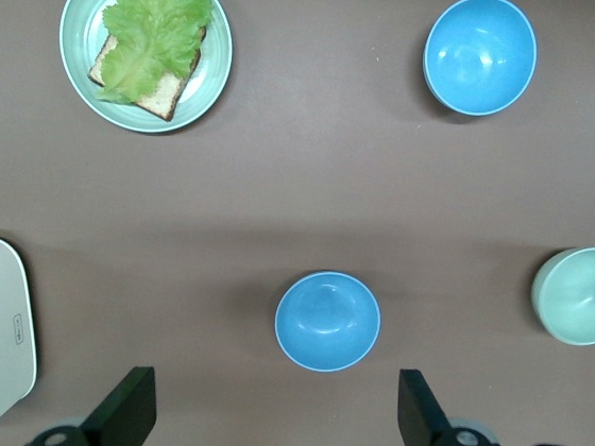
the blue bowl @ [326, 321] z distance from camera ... 56.8 cm
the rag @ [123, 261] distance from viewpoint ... no rag visible
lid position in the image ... not in this picture
